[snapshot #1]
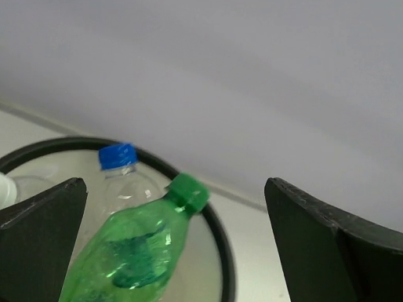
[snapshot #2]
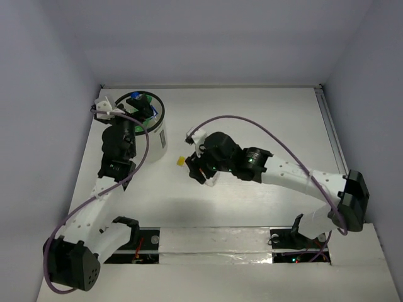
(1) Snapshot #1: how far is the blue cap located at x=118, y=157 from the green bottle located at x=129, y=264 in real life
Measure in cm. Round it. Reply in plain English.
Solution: Going straight from the green bottle located at x=129, y=264 to the blue cap located at x=118, y=157 covers 9 centimeters.
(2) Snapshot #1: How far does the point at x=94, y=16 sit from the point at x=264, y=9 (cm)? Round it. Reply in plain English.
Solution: The actual distance between the point at x=264, y=9 and the point at x=94, y=16 is close to 27 centimeters.
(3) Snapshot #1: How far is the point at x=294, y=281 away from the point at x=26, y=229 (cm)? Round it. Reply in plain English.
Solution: The point at x=294, y=281 and the point at x=26, y=229 are 10 centimeters apart.
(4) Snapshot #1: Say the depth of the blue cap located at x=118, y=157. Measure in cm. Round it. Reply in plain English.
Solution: From the look of it, the blue cap located at x=118, y=157 is 25 centimeters from the camera.
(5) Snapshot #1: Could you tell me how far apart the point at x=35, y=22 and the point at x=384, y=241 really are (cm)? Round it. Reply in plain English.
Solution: As the crow flies, the point at x=35, y=22 to the point at x=384, y=241 is 58 centimeters.
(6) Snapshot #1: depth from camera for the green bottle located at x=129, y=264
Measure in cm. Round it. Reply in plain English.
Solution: The image puts the green bottle located at x=129, y=264 at a depth of 21 centimeters.
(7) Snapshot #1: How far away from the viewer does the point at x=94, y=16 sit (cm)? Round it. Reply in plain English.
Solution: From where the picture was taken, the point at x=94, y=16 is about 49 centimeters away.
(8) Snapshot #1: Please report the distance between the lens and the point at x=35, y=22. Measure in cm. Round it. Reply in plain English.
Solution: Relative to the camera, the point at x=35, y=22 sits at a depth of 49 centimeters.
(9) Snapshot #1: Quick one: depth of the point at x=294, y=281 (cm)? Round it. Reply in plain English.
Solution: The depth of the point at x=294, y=281 is 12 centimeters.
